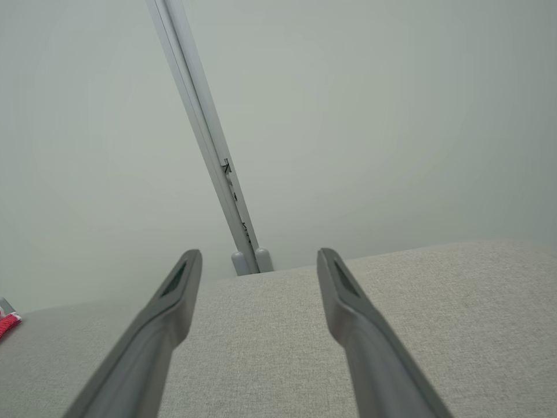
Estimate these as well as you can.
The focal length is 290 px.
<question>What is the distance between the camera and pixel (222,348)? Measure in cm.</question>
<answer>31.2 cm</answer>
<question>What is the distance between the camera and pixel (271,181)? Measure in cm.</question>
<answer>70.7 cm</answer>
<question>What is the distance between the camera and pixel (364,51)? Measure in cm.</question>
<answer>59.5 cm</answer>
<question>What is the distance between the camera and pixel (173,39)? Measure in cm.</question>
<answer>60.9 cm</answer>
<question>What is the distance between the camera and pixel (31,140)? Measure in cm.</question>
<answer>69.9 cm</answer>
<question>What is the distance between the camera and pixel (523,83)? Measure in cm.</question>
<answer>59.8 cm</answer>
